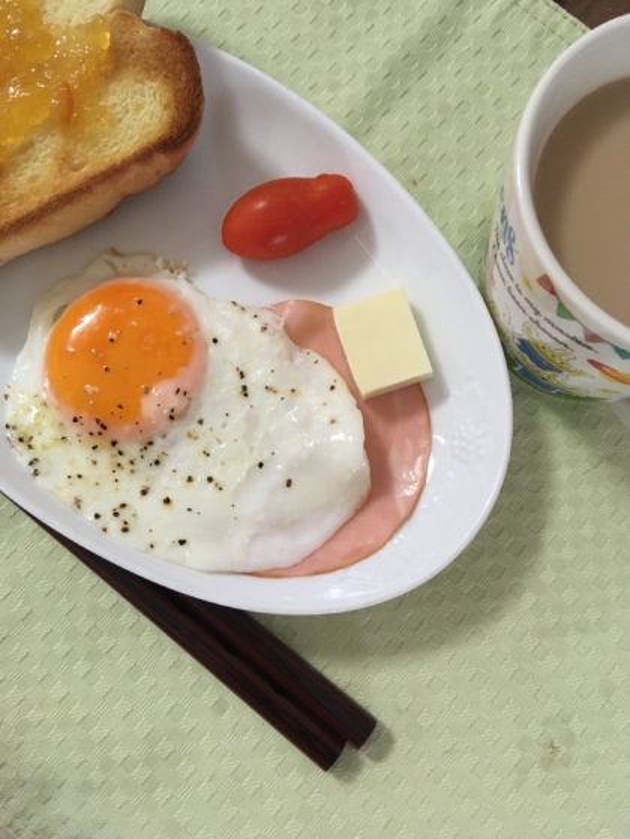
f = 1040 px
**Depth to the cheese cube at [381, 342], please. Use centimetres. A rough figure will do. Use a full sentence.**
The camera sees the cheese cube at [381, 342] at a depth of 25 centimetres.

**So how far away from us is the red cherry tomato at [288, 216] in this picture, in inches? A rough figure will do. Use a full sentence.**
The range from the camera to the red cherry tomato at [288, 216] is 10 inches.

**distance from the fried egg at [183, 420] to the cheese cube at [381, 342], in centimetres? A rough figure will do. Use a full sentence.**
From the fried egg at [183, 420] to the cheese cube at [381, 342] it is 5 centimetres.

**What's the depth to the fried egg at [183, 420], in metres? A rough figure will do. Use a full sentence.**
The depth of the fried egg at [183, 420] is 0.25 metres.

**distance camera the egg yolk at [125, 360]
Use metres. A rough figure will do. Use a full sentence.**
The egg yolk at [125, 360] lies at roughly 0.25 metres from the camera.

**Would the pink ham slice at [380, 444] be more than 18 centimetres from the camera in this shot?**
Yes

